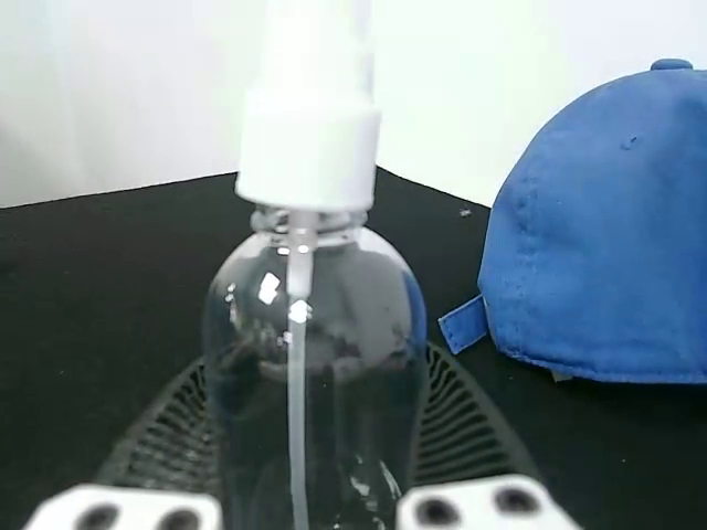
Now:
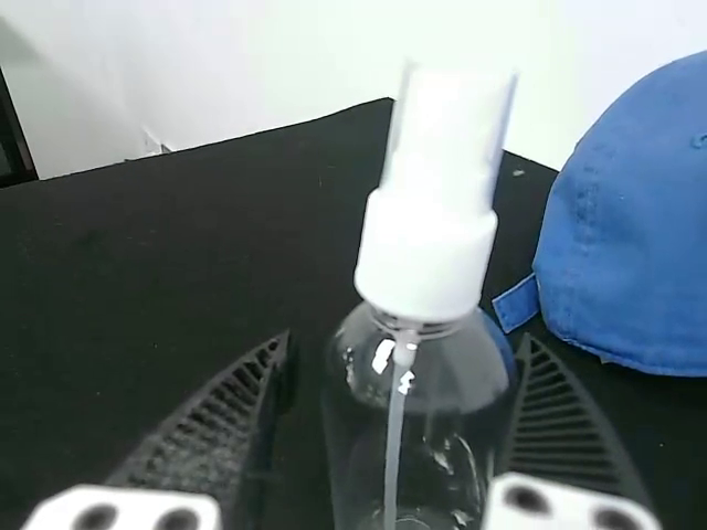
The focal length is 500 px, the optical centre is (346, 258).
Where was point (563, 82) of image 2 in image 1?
[504, 126]
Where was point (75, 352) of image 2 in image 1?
out of view
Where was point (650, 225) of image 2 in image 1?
[590, 229]
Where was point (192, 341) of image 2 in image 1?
[103, 364]
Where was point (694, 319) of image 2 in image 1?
[643, 323]
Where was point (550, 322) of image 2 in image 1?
[499, 340]
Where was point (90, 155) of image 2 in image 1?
hidden
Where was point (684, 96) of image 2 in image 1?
[613, 107]
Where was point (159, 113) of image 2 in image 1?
[114, 174]
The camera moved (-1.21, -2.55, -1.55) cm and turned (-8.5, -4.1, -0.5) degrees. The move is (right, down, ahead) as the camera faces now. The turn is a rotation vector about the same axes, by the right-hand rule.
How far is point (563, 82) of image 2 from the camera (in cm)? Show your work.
Same point in image 1: (504, 126)
Lens distortion: small
Without the rotation = (504, 126) rotated by (8.5, 4.1, 0.5) degrees = (556, 40)
Disparity in y = 40 - 82 = -42 px
Pixels from centre = 40 - 258 = -218 px
Depth = (focal length * move down - pixels from centre * move ahead) / disparity = (500 * (-2.55) - (-218) * (-1.55)) / (-42) = (-1275 - 337.9) / (-42) = -1612.9 / (-42) = 38.4 cm
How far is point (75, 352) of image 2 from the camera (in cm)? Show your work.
Same point in image 1: out of view, so can't triangulate
Depth ≈ 20.7 cm
